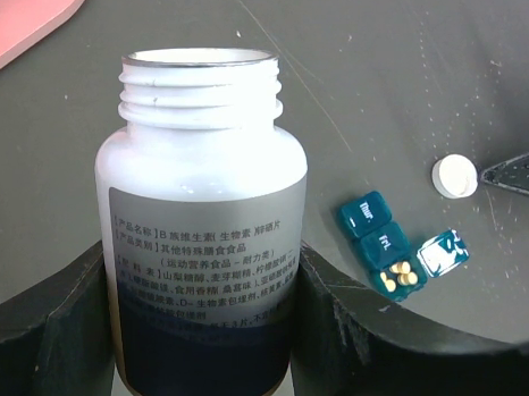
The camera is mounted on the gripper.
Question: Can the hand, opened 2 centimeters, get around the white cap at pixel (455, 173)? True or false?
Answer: False.

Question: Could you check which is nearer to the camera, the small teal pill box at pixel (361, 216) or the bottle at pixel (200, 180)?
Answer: I'd say the bottle.

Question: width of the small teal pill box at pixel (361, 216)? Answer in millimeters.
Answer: I'd say 28 millimeters.

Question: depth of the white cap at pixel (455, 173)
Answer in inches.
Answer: Estimated at 15.9 inches.

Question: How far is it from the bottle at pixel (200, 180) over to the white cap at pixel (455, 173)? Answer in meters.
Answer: I'd say 0.396 meters.

